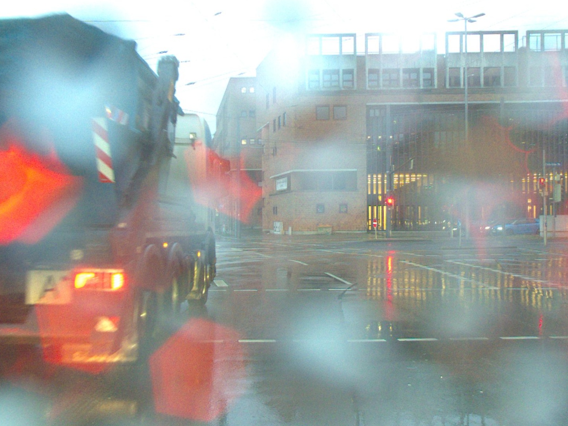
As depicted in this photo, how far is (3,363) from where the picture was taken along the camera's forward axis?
16.8 ft

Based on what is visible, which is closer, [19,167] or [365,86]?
[19,167]

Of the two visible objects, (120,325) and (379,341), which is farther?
(379,341)

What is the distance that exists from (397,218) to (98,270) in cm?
6162

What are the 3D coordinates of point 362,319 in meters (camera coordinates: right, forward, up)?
(1.20, 9.72, -1.57)

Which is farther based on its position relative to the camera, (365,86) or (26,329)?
(365,86)

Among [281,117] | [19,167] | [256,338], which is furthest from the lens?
[281,117]

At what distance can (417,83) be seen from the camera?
221 ft

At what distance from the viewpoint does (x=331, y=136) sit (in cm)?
6664

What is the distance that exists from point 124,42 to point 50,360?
9.68ft

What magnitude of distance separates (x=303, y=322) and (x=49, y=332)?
15.2ft

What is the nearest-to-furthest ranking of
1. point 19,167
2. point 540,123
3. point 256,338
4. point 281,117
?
point 19,167
point 256,338
point 540,123
point 281,117

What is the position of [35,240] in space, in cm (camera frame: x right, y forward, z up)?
(-213, 549, -22)

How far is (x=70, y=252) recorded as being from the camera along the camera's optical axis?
5.38 m

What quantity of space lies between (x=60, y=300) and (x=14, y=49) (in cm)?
224

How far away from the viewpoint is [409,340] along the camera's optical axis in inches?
320

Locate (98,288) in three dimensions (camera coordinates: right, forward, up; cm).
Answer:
(-152, 522, -59)

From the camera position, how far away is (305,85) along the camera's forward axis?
223 feet

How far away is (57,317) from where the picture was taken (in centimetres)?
527

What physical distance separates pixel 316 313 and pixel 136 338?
5.47 m

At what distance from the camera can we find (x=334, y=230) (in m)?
66.6

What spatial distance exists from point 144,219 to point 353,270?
60851mm

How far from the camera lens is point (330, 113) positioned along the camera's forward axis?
66.6 metres
